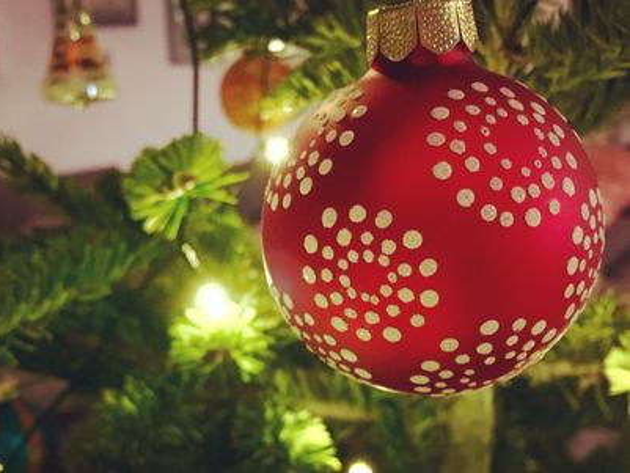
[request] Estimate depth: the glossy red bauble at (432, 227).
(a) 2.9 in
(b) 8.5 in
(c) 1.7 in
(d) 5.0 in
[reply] b
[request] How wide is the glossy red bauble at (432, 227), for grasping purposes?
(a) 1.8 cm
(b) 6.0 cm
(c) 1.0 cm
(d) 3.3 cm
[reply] b
